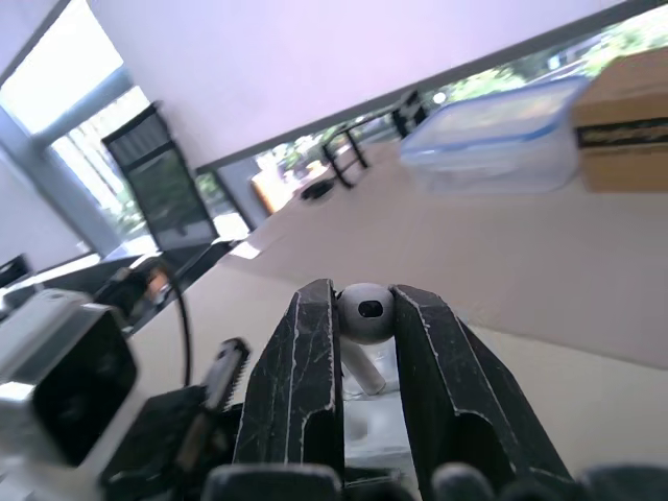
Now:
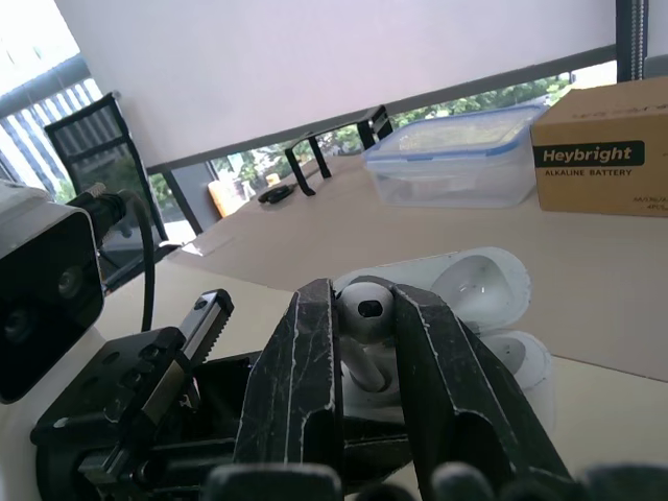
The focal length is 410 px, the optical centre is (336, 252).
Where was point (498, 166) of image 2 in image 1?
[537, 151]
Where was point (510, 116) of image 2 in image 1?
[549, 93]
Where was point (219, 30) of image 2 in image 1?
[248, 28]
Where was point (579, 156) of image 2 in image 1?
[623, 134]
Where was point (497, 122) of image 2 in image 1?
[534, 102]
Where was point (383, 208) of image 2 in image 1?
[423, 196]
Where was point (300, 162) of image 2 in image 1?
[338, 152]
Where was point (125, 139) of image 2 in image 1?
[171, 144]
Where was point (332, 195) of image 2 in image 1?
[372, 186]
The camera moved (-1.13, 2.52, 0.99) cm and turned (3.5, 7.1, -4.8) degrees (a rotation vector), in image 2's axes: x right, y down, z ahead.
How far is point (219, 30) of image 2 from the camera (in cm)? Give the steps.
In image 1: (248, 28)
Lens distortion: small
With the camera's turn undone = (248, 28) rotated by (-3.5, -7.1, 4.8) degrees = (215, 44)
Parallax in y = 44 - 30 = 14 px
Pixels from centre = 44 - 252 = -208 px
Depth = (focal length × move down - pixels from centre × move ahead) / parallax = (410 × 2.52 - (-208) × 0.99) / 14 = (1033.2 - (-205.92)) / 14 = 1239.12 / 14 = 88.5 cm
